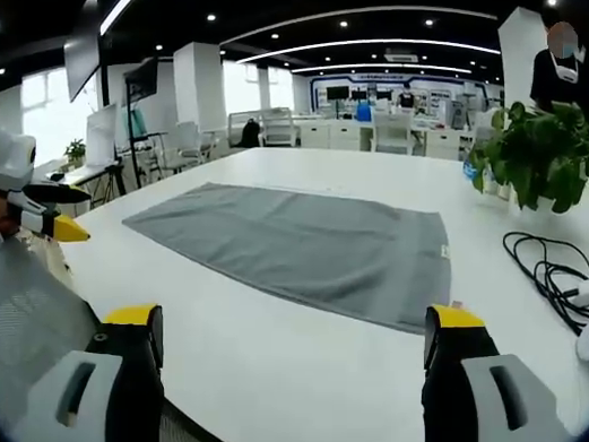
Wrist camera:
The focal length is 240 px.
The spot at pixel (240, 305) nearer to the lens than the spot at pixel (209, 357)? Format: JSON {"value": false}
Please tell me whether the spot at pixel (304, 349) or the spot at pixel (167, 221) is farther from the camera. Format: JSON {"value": "spot at pixel (167, 221)"}
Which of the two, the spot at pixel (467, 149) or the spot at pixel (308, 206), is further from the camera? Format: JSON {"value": "spot at pixel (467, 149)"}
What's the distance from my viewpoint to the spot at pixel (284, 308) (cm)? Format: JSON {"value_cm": 28.6}
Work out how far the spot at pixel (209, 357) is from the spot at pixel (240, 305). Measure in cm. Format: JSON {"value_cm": 8.6}
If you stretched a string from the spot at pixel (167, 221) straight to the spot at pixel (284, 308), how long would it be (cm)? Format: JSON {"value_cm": 39.1}
